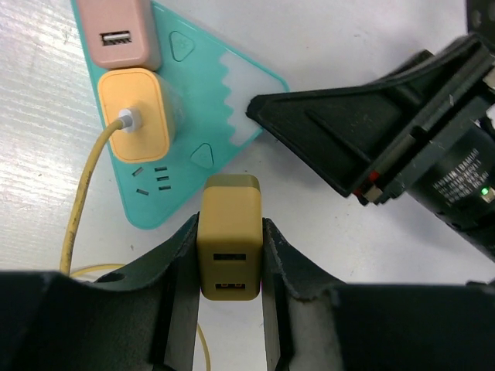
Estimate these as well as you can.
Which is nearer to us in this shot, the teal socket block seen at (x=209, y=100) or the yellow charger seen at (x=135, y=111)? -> Should be the yellow charger.
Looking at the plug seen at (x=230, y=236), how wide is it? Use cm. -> roughly 2.5 cm
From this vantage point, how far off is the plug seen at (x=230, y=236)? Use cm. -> 11.6 cm or so.
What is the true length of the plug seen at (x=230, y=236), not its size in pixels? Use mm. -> I make the plug seen at (x=230, y=236) about 55 mm.
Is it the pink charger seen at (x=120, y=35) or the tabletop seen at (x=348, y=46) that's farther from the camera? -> It would be the tabletop.
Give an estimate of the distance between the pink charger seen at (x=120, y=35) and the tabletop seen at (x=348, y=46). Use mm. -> 193 mm or so.
